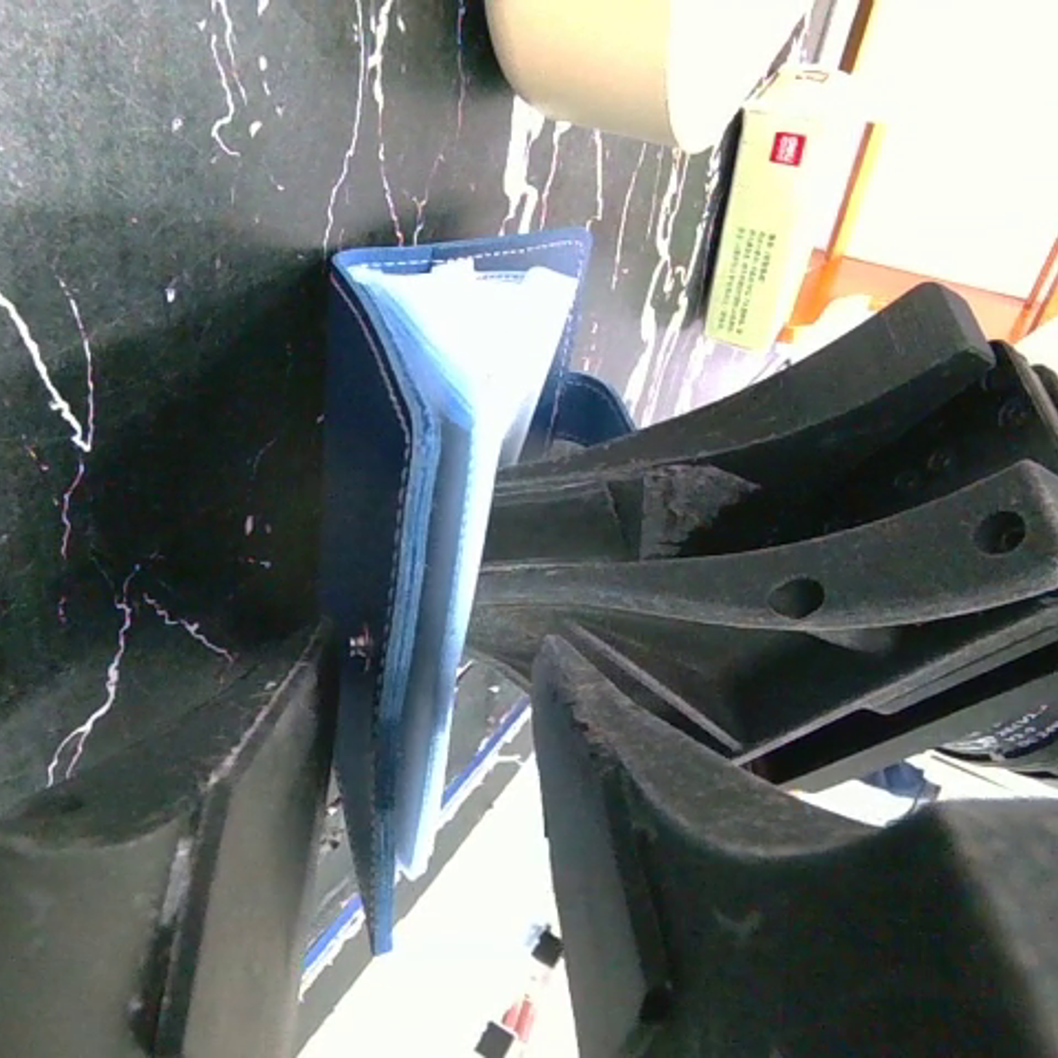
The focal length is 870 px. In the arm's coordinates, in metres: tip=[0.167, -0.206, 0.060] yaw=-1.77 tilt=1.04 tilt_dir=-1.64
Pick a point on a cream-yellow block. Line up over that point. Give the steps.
Cream-yellow block: pixel (757, 210)
Spot straight below the gripper: (224, 546)
Gap right in the image ≈ 0.309 m
Gap up in the image ≈ -0.041 m, after correcting for the viewing angle (in raw pixels, the point is above the landing spot)
Image right, in the arm's axes = (cos(yaw), sin(yaw)) = (cos(-1.77), sin(-1.77)) = (-0.198, -0.980)
Image up, in the arm's axes = (-sin(yaw), cos(yaw)) = (0.980, -0.198)
Move = gap right × image right + gap up × image up = 0.309 × (-0.198, -0.980) + (-0.041) × (0.980, -0.198) = (-0.101, -0.295) m
Goal = tip + move = (0.167, -0.206) + (-0.101, -0.295) = (0.066, -0.501) m
Distance to move = √((-0.101)² + (-0.295)²) = 0.312 m
Lined up to begin with (within 0.02 m)? 0.312 ≥ 0.02, so no
